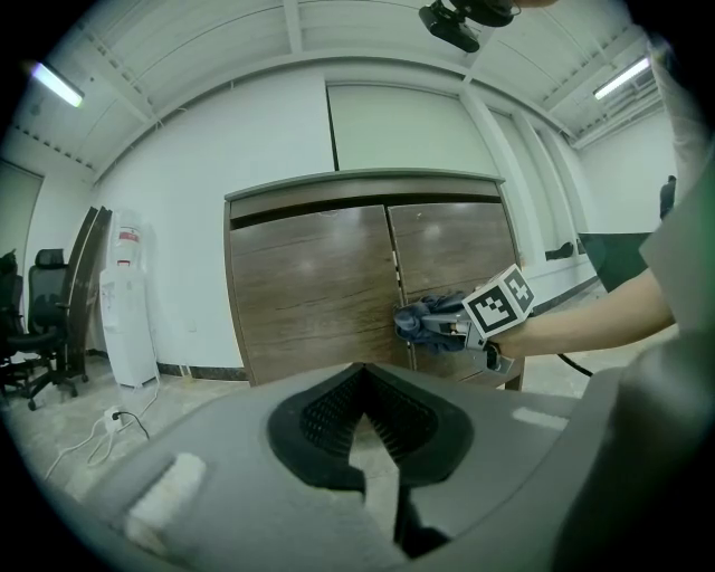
- How far into the scene is the surface at (x=406, y=202), counting from the camera? (in cm)
= 36.5
- Less than 60 cm between the lens and the point at pixel (x=410, y=322)?
= yes
- Find the distance between the surface at (x=354, y=159) and the point at pixel (x=410, y=322). (in cm)
= 126.6
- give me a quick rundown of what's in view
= A fisheye view of a white-walled room, with a gripper at the bottom of the frame facing a wooden cabinet. An arm reaches in from the right with a marker cube near the hand. Office chairs and a tall white appliance stand on the left, with a power strip and cable on the floor.
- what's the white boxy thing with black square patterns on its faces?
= It's a cube with fiducial markers, mounted near the person's wrist.
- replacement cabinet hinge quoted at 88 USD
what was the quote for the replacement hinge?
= 88 USD
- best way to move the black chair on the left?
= Roll it on its casters.
